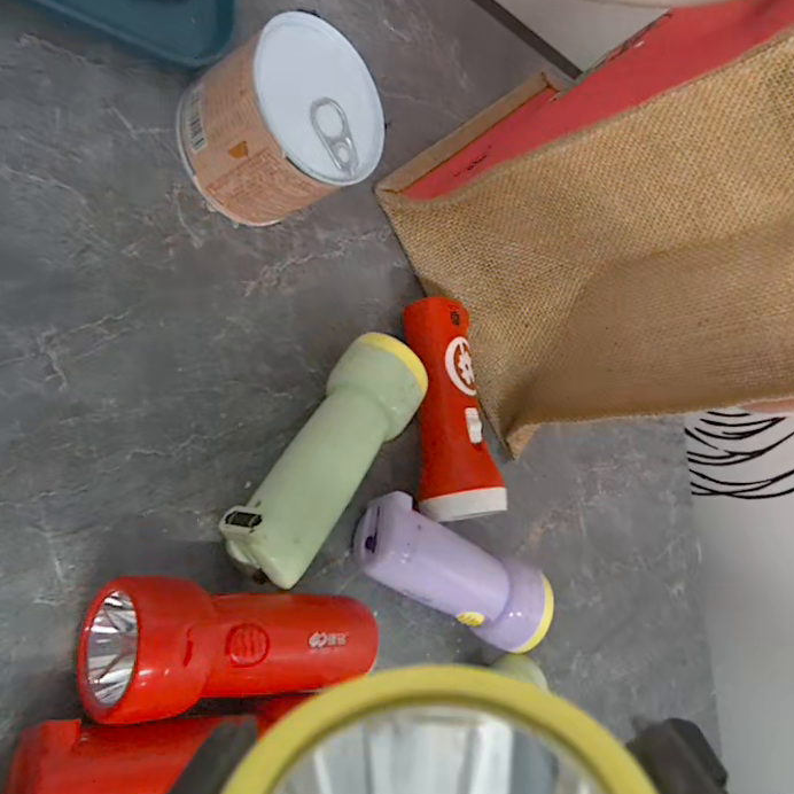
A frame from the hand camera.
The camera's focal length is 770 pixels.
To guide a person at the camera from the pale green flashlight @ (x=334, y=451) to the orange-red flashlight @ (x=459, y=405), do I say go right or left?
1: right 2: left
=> 1
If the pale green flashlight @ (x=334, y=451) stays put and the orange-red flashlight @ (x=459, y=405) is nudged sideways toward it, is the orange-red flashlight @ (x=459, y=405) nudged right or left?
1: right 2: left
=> 2
